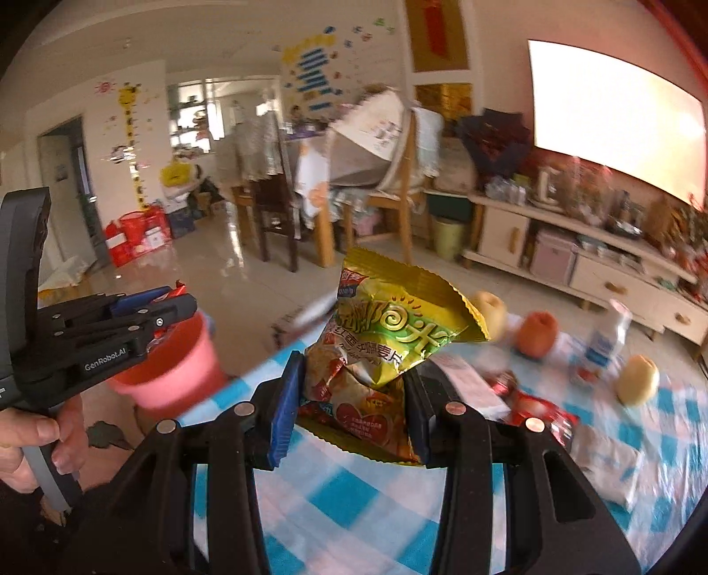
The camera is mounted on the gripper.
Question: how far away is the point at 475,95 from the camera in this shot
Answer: 117.2cm.

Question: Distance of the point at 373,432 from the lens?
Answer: 8.9cm.

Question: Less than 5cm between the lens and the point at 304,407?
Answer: No.

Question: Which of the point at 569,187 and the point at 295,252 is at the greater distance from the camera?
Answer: The point at 295,252.

